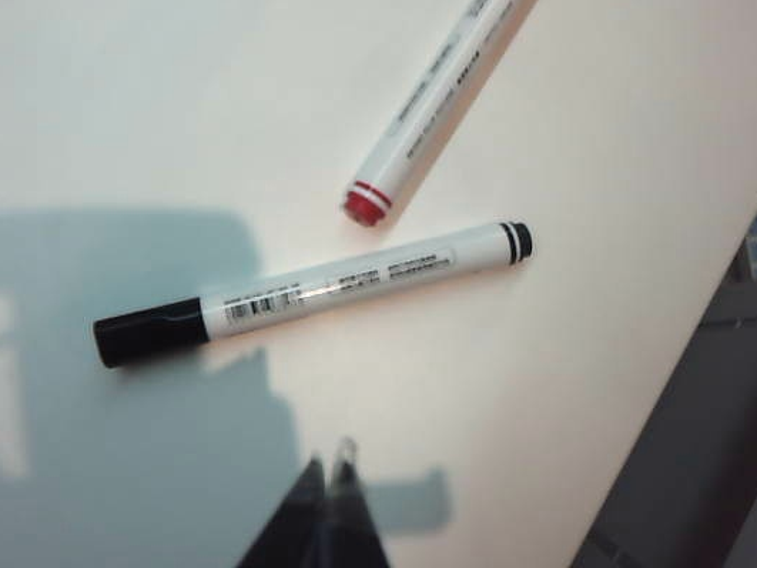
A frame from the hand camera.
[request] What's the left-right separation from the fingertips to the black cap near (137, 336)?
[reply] Best guess: 6.8 centimeters left.
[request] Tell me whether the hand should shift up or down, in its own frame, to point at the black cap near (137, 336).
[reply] Shift down.
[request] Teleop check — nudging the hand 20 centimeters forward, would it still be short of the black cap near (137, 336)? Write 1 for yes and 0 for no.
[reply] 0
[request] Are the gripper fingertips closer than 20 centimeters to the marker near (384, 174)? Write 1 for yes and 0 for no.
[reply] 1
